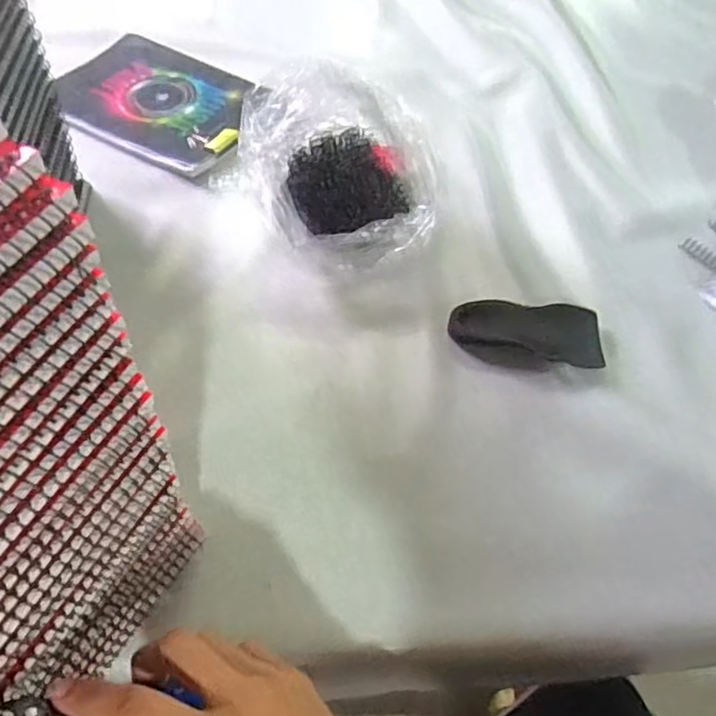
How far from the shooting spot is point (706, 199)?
600mm

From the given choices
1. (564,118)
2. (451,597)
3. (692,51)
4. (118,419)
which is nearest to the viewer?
(118,419)

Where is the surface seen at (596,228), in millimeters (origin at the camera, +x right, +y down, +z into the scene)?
(218, -118, 585)

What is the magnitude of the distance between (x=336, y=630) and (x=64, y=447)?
21.0 cm

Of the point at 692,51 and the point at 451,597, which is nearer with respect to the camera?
the point at 451,597

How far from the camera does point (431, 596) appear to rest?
39.1 cm

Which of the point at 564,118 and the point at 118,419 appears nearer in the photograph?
the point at 118,419

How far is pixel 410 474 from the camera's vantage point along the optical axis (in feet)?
1.430

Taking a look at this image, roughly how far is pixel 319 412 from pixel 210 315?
0.128m

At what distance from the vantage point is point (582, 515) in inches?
16.81

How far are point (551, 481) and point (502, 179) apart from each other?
1.014ft

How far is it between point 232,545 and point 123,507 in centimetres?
12.0

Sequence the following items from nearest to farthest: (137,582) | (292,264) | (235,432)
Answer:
1. (137,582)
2. (235,432)
3. (292,264)

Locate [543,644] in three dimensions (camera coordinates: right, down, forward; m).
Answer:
(0.110, 0.170, 0.379)

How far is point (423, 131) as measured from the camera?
0.644 m

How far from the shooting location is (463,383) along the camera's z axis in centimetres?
48.2

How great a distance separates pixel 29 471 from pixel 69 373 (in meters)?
0.036

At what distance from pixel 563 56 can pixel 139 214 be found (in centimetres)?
51.4

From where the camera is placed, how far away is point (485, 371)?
0.487 m

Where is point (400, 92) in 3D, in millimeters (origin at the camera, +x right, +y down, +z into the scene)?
(46, -286, 688)

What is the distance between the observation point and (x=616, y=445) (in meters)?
0.458

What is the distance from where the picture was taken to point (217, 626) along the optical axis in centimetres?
36.8

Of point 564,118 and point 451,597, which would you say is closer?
point 451,597
